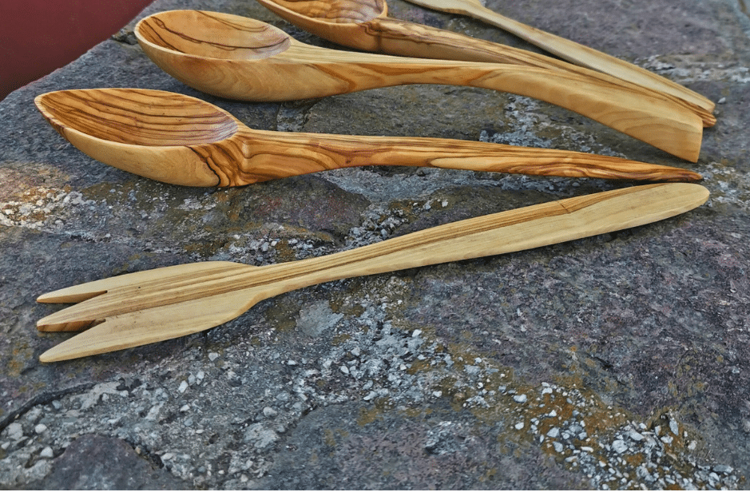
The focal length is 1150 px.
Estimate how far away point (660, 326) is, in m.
0.461
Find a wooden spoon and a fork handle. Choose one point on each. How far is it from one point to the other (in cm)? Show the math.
Wooden spoon: at (273, 156), depth ~ 51.0 cm
Fork handle: at (494, 235), depth ~ 48.7 cm
Gap in the image plane ~ 10.1 cm
Depth gap = 51.0 - 48.7 = 2.3 cm
Total distance = sqrt(gap in the image plane**2 + depth gap**2) = sqrt(10.1**2 + 2.3**2) = 10.4 cm
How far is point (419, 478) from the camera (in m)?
0.416
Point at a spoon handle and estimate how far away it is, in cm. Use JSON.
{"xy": [424, 153], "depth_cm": 50.7}
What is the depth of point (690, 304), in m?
0.471
